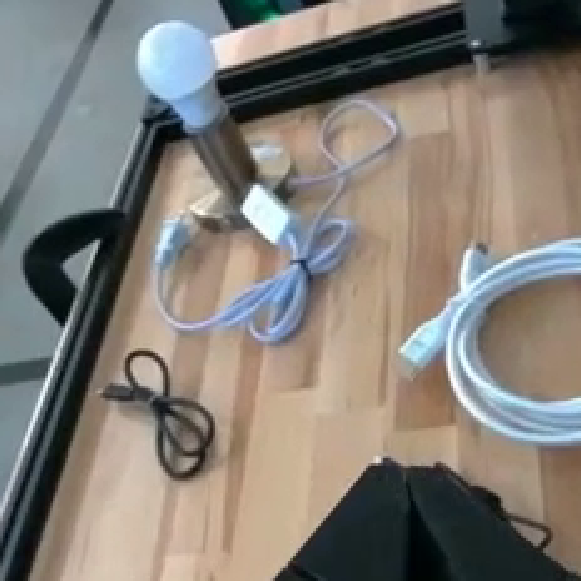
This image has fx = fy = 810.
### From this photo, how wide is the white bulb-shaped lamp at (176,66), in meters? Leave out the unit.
0.056

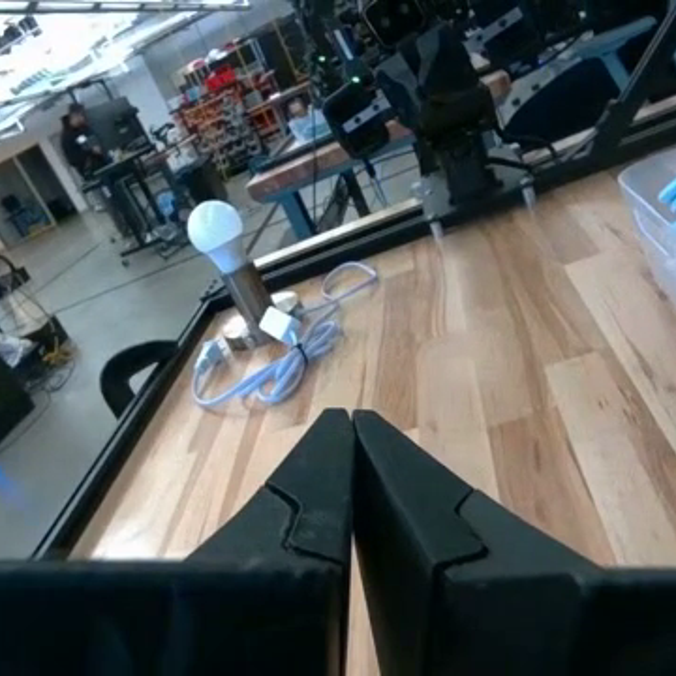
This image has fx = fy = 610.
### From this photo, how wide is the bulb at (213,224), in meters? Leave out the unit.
0.055

